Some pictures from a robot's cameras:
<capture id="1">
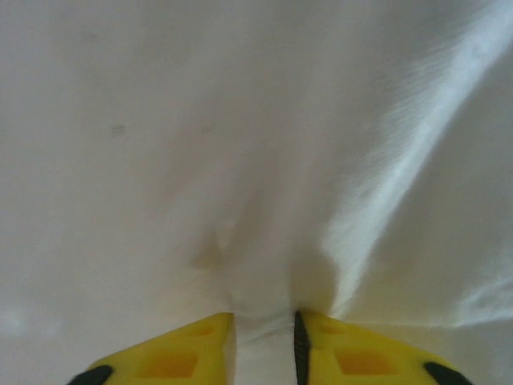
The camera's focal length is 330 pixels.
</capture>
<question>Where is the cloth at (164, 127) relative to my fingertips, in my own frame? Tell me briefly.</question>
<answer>24 mm left, 54 mm up and 9 mm forward in the gripper frame.</answer>
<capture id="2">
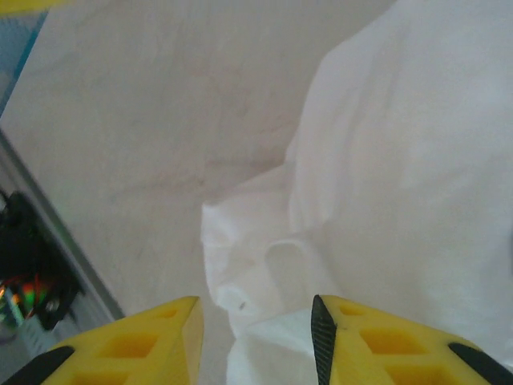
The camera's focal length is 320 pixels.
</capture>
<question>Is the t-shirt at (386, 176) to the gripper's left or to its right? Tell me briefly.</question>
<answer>Hmm, right.</answer>
